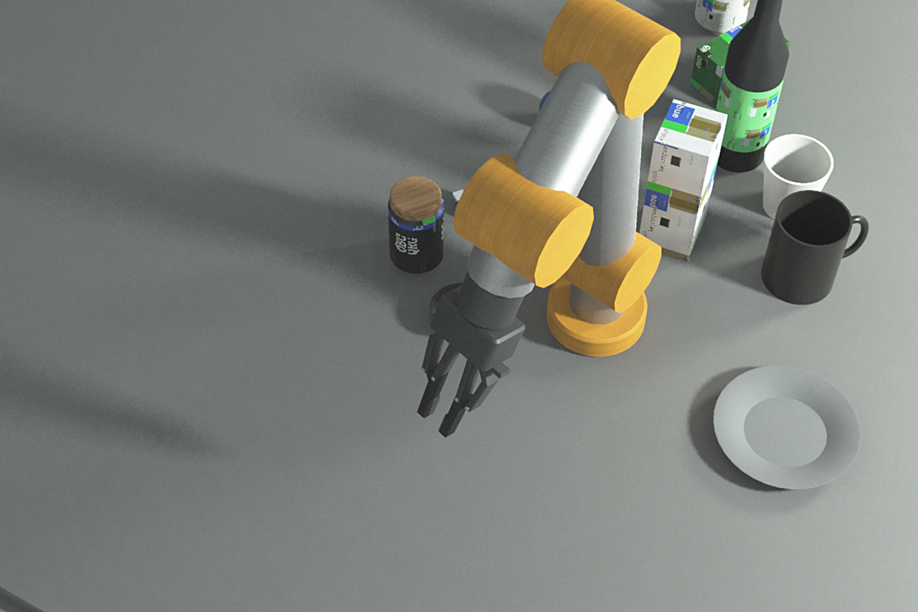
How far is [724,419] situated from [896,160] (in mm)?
509

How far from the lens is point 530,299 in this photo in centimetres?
193.2

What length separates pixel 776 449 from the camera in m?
1.797

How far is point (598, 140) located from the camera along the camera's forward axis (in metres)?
1.486

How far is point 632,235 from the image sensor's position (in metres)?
1.751

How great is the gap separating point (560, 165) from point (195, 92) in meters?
0.837

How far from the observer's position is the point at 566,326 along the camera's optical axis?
1.864 metres

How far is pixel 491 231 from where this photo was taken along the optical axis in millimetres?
1465

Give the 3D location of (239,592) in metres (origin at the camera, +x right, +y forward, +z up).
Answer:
(-0.240, 1.685, -0.313)

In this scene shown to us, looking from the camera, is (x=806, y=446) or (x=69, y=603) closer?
(x=69, y=603)

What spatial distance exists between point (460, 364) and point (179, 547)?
0.401 m

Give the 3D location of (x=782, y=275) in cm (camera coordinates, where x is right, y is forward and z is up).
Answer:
(39.9, 190.3, 3.8)

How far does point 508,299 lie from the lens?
1.522 metres

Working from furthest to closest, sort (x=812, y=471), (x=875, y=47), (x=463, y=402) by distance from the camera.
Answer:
1. (x=875, y=47)
2. (x=812, y=471)
3. (x=463, y=402)

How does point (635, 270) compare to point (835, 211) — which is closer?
point (635, 270)

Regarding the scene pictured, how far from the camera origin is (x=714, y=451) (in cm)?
180.0

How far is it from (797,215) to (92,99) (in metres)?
0.969

